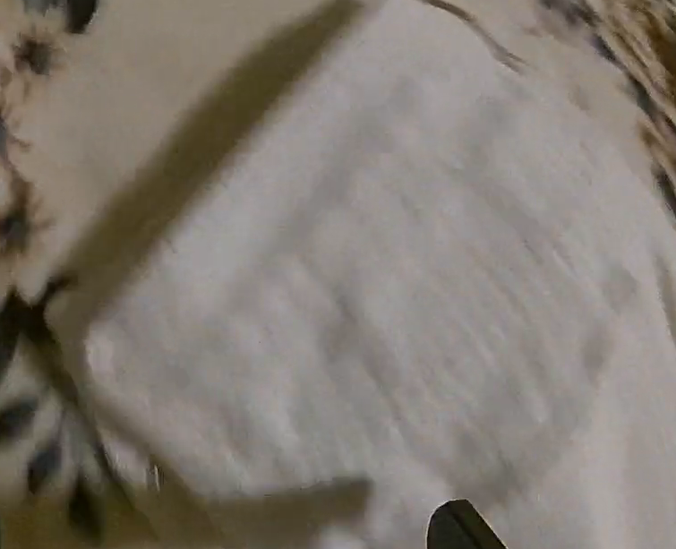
the spot at pixel (x=149, y=104) to the spot at pixel (x=405, y=146) dist (cm): 10
the spot at pixel (x=62, y=42) ↔ the spot at pixel (x=148, y=118) distance (cm): 5
the spot at pixel (x=457, y=127) z-depth (cm): 22
the spot at pixel (x=405, y=146) depth (from camera) (cm): 21
depth to the spot at pixel (x=148, y=118) (cm): 20
the spot at pixel (x=149, y=104) depth (cm): 20
the spot at pixel (x=62, y=42) z-depth (cm): 19
